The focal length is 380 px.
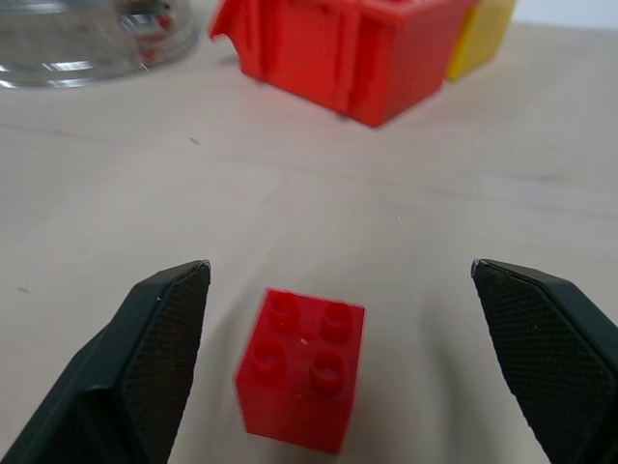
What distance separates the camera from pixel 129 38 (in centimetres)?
31.0

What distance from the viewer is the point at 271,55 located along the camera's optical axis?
0.920ft

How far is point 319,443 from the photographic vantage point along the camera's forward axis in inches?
4.30

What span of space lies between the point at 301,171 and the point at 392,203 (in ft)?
0.176

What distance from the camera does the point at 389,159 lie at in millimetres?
224

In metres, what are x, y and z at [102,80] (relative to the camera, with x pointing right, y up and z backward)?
(-0.161, 0.121, -0.302)

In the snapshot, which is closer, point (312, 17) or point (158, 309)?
point (158, 309)

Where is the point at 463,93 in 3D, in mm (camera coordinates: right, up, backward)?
(124, 108, -294)

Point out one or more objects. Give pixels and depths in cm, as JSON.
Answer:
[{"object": "red cube", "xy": [300, 369], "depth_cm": 9.8}]

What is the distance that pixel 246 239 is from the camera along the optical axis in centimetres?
17.2

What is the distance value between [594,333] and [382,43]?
20.7 cm

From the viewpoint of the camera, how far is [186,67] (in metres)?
0.316

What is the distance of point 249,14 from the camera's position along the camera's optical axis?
269mm

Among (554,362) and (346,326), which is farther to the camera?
(346,326)

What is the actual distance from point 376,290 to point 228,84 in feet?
0.707

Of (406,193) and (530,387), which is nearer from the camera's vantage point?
(530,387)

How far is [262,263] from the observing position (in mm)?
162

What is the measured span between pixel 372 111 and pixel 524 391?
206 mm
